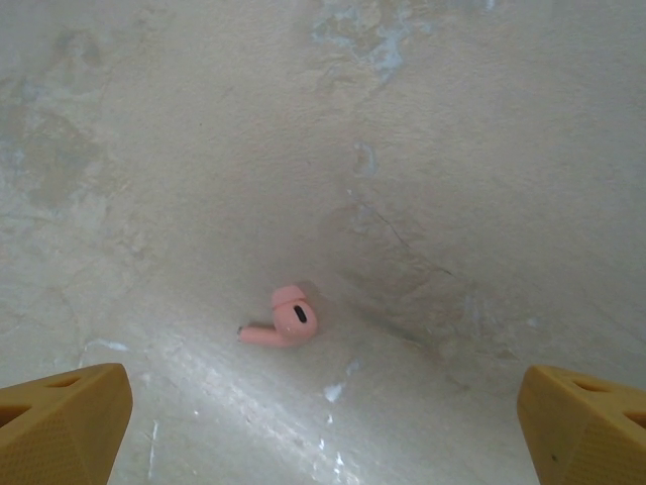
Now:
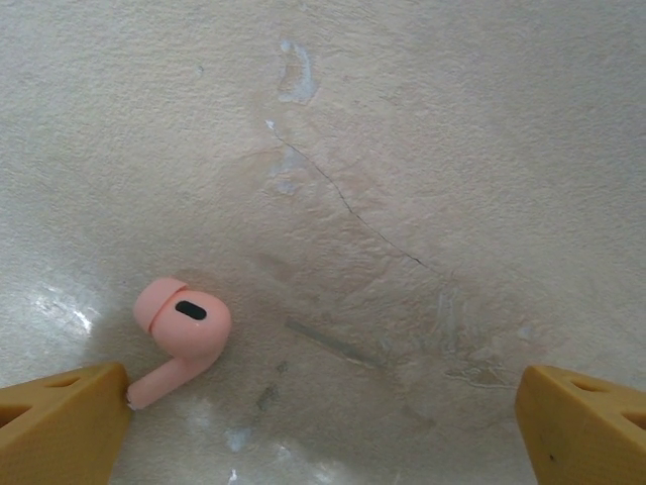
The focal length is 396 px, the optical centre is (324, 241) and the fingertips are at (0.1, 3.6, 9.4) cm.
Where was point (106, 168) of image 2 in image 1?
[255, 223]
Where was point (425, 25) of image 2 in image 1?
[443, 124]
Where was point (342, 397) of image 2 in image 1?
[402, 366]
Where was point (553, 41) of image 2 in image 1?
[532, 125]
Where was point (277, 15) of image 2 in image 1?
[351, 128]
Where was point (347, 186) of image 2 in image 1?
[399, 226]
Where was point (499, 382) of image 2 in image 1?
[515, 359]
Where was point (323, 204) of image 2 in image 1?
[384, 238]
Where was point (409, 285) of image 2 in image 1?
[443, 289]
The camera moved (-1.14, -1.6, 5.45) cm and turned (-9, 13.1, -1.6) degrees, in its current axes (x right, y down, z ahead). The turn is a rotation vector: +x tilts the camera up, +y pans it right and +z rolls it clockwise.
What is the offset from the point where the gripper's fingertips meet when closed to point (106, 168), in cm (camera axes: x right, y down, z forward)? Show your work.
In image 1: (255, 223)
Lens distortion: small
Without the rotation = (255, 223) rotated by (9, -13.1, 1.6) degrees = (155, 152)
Disparity in x = 155 − 106 = 49 px
Pixels from centre = 155 − 324 = -169 px
Depth = (focal length × move right − pixels from centre × move ahead) / disparity = (396 × (-1.14) − (-169) × 5.45) / 49 = (-451.44 − (-921.05)) / 49 = 469.61 / 49 = 9.6 cm
Right of the camera = (x − centre x) × depth / focal length = (106 − 324) × 9.6 / 396 = -5.3 cm
Down from the camera = (y − centre y) × depth / focal length = (168 − 241) × 9.6 / 396 = -1.8 cm
From the fingertips = (right, down, depth) − fingertips = (-5.3, -1.8, 9.6) − (0.1, 3.6, 9.4) = (-5.4, -5.4, 0.2) cm
Between the fingers? no
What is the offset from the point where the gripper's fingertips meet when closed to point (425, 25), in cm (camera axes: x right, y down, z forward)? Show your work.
In image 1: (443, 124)
Lens distortion: small
Without the rotation = (443, 124) rotated by (9, -13.1, 1.6) degrees = (357, 61)
Disparity in x = 357 − 425 = -68 px
Pixels from centre = 357 − 324 = 33 px
Depth = (focal length × move right − pixels from centre × move ahead) / disparity = (396 × (-1.14) − 33 × 5.45) / (-68) = (-451.44 − 179.85) / (-68) = -631.29 / (-68) = 9.3 cm
Right of the camera = (x − centre x) × depth / focal length = (425 − 324) × 9.3 / 396 = 2.4 cm
Down from the camera = (y − centre y) × depth / focal length = (25 − 241) × 9.3 / 396 = -5.1 cm
From the fingertips = (right, down, depth) − fingertips = (2.4, -5.1, 9.3) − (0.1, 3.6, 9.4) = (2.3, -8.7, -0.1) cm
Between the fingers? no
